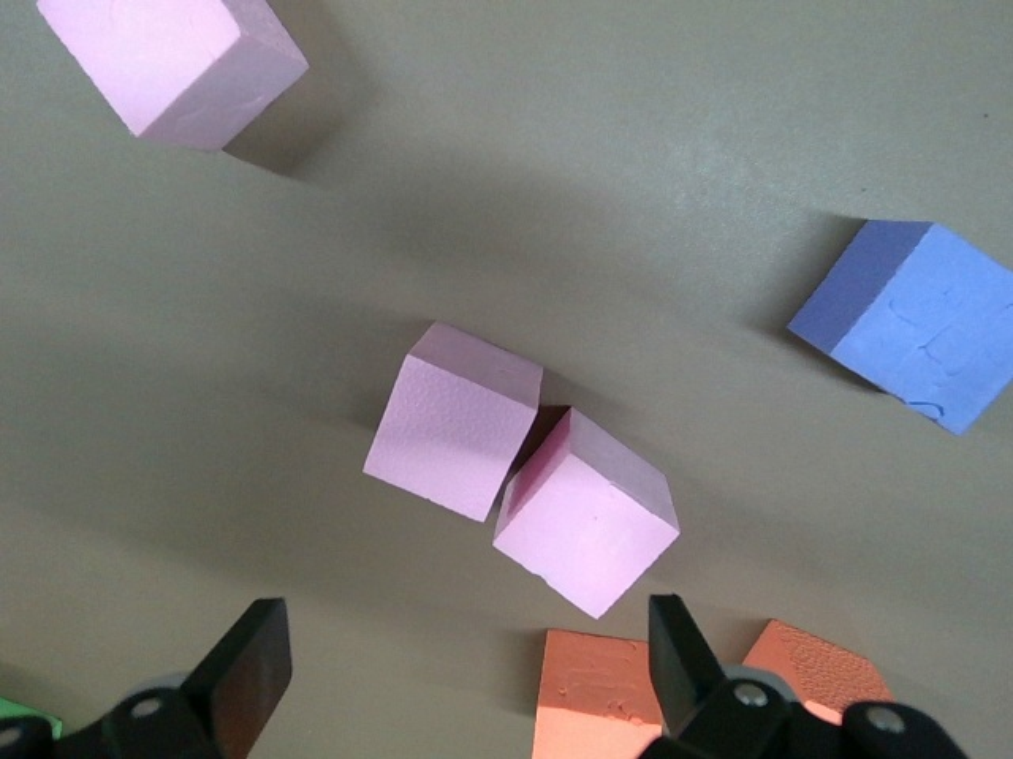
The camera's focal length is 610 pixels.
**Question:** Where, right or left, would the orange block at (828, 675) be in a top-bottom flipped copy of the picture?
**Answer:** right

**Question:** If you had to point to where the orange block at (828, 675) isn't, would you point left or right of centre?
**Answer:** left

